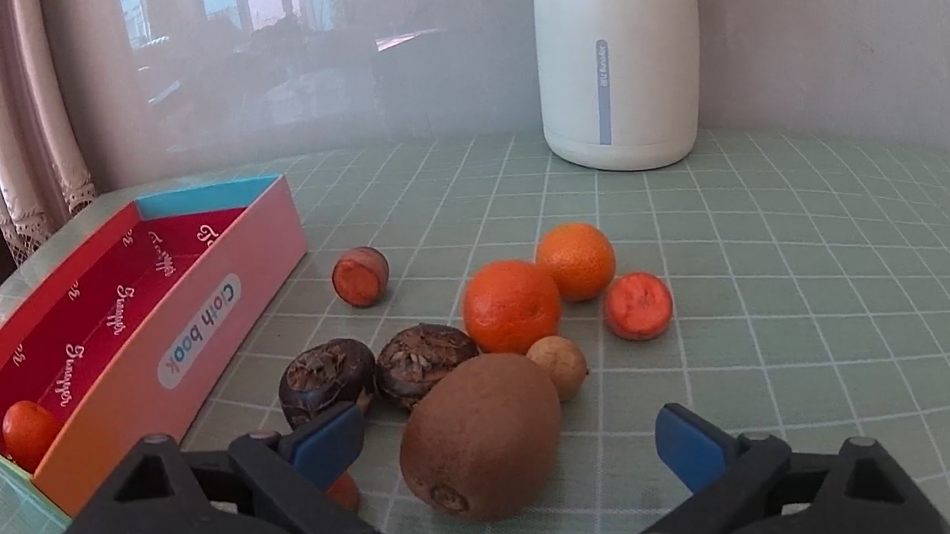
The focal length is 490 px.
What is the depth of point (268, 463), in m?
0.07
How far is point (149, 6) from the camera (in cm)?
41.2
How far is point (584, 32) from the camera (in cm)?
30.0
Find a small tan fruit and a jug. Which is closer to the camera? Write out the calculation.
Small tan fruit: at (558, 355), depth ≈ 18.1 cm
Jug: at (616, 2), depth ≈ 28.2 cm
Depths: 18.1 < 28.2
Closer: small tan fruit
